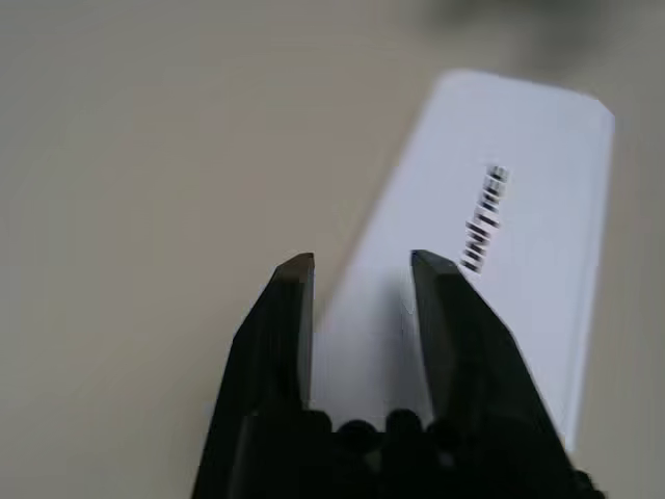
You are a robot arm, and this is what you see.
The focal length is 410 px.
Checking point <557, 237> against point <301, 72>, the one with less depth is point <557, 237>.
Checking point <354, 66> against point <165, 482>, the one with less depth is point <165, 482>.
Checking point <553, 460> against point <238, 276>, the one with less depth is point <553, 460>.
In this image, the depth of point <524, 69> is roughly 23.1 centimeters.
